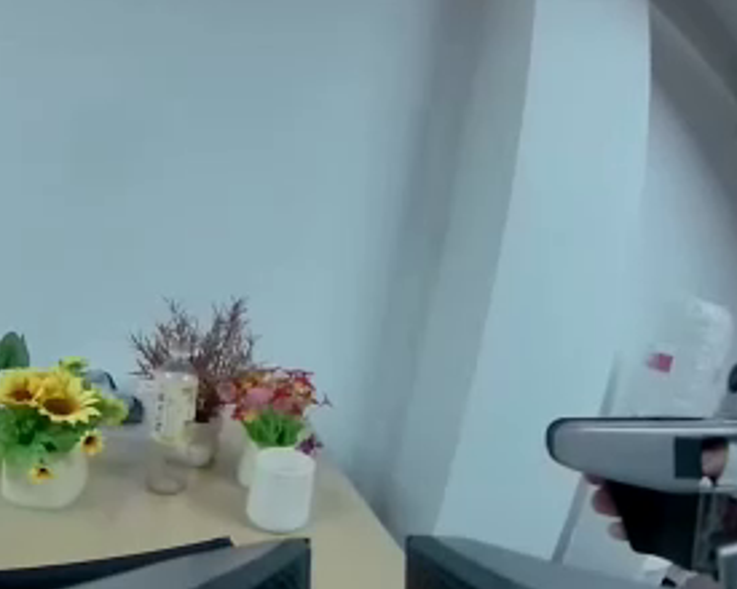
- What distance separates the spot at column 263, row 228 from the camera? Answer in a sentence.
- From the lens, the spot at column 263, row 228 is about 97.6 centimeters away.
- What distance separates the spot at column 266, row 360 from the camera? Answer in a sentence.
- From the lens, the spot at column 266, row 360 is about 98.7 centimeters away.
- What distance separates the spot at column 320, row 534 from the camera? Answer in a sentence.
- From the lens, the spot at column 320, row 534 is about 48.9 centimeters away.
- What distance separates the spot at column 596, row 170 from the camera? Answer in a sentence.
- From the lens, the spot at column 596, row 170 is about 104.5 centimeters away.
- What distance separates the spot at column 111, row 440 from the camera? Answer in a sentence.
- From the lens, the spot at column 111, row 440 is about 60.6 centimeters away.
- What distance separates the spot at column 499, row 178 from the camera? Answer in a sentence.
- From the lens, the spot at column 499, row 178 is about 99.4 centimeters away.
